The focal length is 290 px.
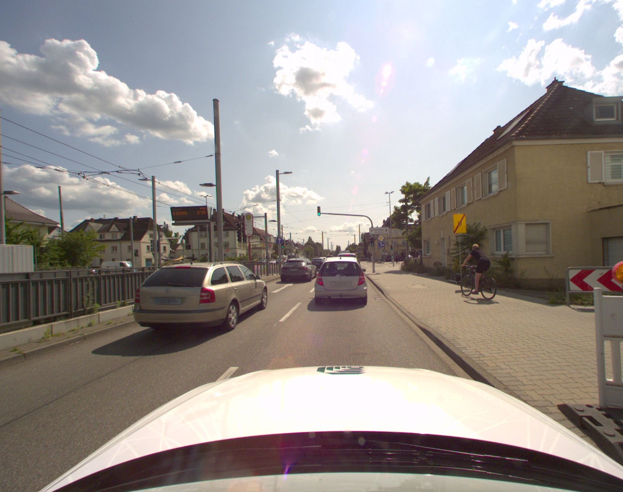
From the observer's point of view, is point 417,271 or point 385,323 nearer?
point 385,323

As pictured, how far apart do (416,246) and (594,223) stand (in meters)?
17.6

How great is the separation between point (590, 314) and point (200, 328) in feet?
17.9

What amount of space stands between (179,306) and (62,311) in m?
2.73

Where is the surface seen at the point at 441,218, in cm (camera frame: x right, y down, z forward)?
(930, -194, 1978)

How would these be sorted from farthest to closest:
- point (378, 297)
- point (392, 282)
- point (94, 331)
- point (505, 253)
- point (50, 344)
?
1. point (392, 282)
2. point (505, 253)
3. point (378, 297)
4. point (94, 331)
5. point (50, 344)

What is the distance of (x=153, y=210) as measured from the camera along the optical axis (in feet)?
86.1

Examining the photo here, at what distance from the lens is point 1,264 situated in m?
5.18

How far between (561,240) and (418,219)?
1609 cm

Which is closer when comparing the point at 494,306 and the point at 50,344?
the point at 50,344

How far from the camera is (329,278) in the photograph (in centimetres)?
896

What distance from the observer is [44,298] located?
228 inches

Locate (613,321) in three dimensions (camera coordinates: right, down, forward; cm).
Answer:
(261, 64, 223)

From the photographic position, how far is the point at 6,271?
524cm

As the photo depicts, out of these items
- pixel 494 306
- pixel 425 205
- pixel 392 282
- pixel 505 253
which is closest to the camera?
pixel 494 306

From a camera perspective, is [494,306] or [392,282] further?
[392,282]

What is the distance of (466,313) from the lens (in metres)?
6.73

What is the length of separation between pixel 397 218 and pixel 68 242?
120 ft

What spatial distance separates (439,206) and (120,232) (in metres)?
77.3

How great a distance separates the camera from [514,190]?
453 inches

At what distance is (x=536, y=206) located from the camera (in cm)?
1132

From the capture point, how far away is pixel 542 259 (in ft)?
36.8

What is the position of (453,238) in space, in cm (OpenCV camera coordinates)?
(922, -50, 1786)
